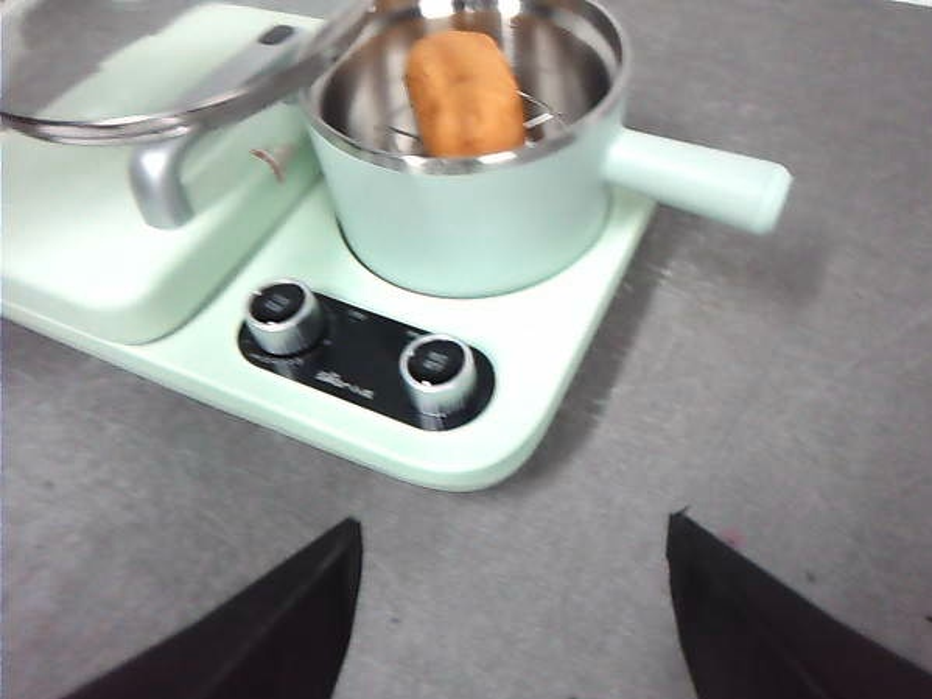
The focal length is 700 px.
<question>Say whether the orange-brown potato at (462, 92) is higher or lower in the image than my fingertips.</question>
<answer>higher</answer>
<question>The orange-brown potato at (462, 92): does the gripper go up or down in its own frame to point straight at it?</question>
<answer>up</answer>
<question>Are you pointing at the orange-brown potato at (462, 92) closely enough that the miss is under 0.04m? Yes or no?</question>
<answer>no</answer>
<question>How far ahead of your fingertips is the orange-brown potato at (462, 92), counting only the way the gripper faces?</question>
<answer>0.245m</answer>
